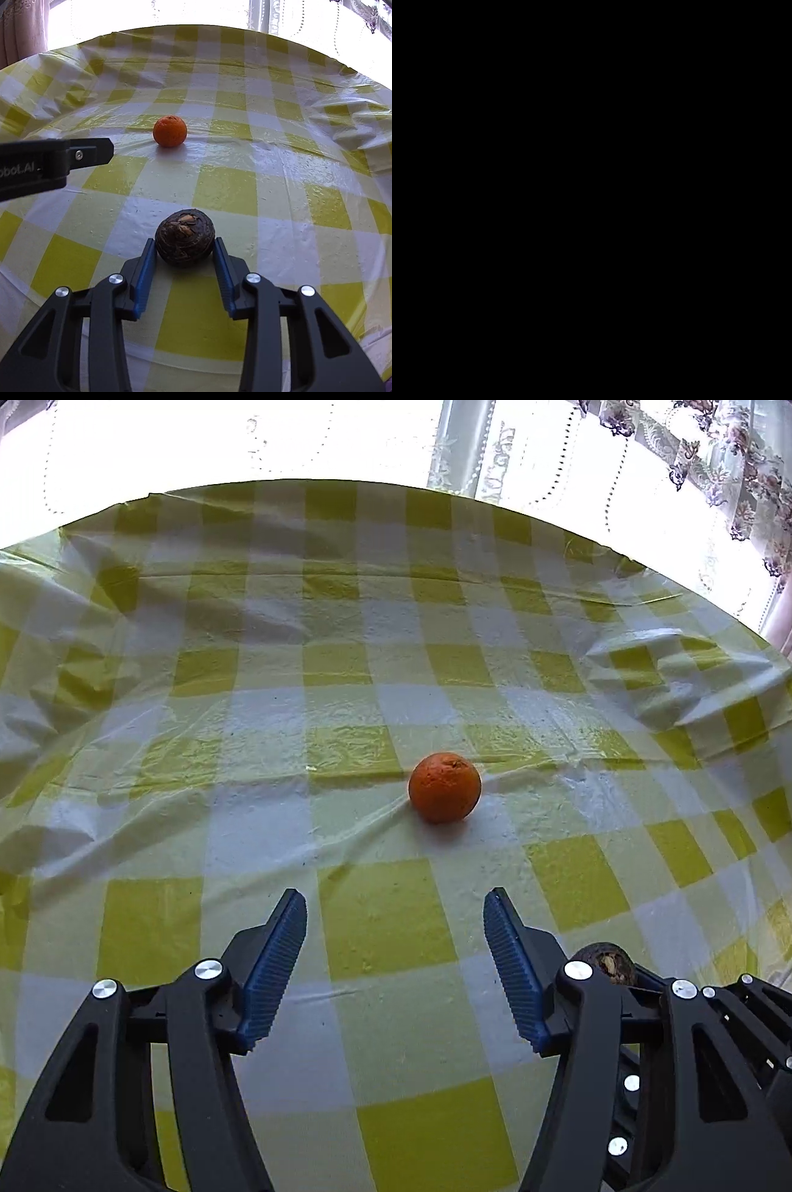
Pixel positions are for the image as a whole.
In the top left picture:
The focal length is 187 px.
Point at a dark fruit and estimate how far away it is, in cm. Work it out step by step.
Location: (185, 237)
Edge pixels: (157, 251), (213, 225)
Apparent size = √((213 − 157)² + (251 − 225)²) = 62 px
Physical size ≈ 3.9 cm
Depth = focal length × physical size ÷ apparent size = 187 × 3.9 ÷ 62 = 11.8 cm
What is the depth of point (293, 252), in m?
0.123
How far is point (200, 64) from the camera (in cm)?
33.7
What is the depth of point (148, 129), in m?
0.238
